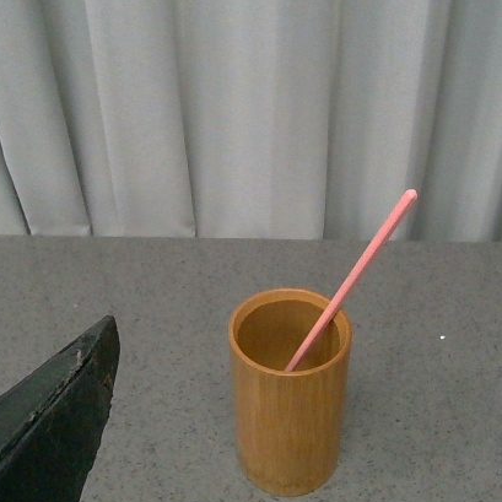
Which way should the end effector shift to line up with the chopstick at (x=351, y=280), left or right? Right.
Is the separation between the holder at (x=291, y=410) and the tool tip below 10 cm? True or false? False.
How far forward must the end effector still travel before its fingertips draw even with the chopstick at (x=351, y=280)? 17.9 cm.
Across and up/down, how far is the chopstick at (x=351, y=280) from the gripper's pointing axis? Right 4.5 cm; down 12.3 cm.
